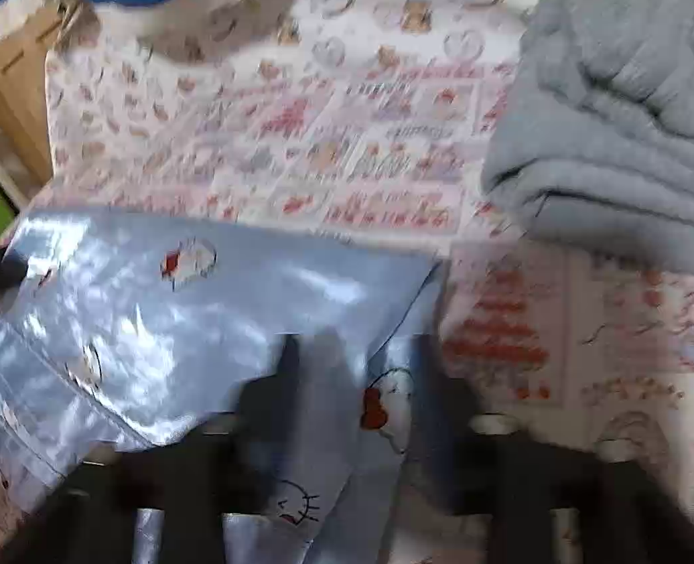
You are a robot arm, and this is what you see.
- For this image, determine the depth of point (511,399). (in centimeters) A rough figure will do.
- 13 centimeters
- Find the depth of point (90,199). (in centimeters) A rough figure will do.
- 35 centimeters
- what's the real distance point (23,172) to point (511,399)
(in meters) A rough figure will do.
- 1.47 meters
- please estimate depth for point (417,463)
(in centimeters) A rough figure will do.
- 13 centimeters
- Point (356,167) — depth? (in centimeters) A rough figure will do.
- 24 centimeters
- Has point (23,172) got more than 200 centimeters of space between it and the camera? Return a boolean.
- False
